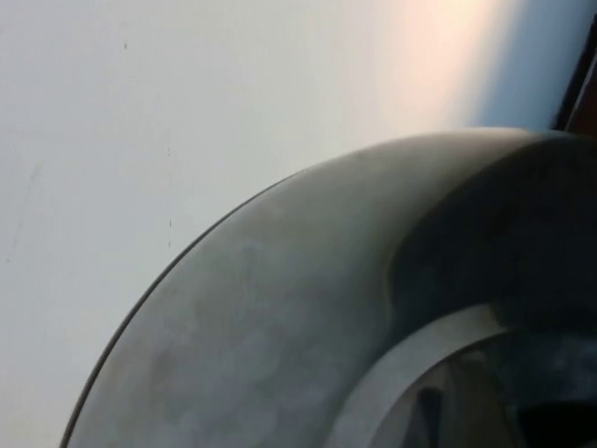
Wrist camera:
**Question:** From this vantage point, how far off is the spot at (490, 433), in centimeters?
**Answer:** Approximately 8.6 centimeters.

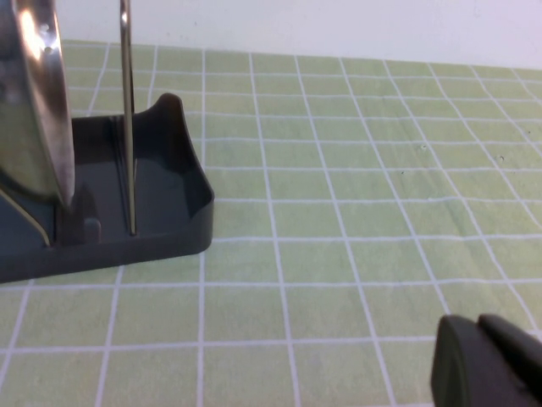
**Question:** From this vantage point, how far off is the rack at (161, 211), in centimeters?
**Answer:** Approximately 43.1 centimeters.

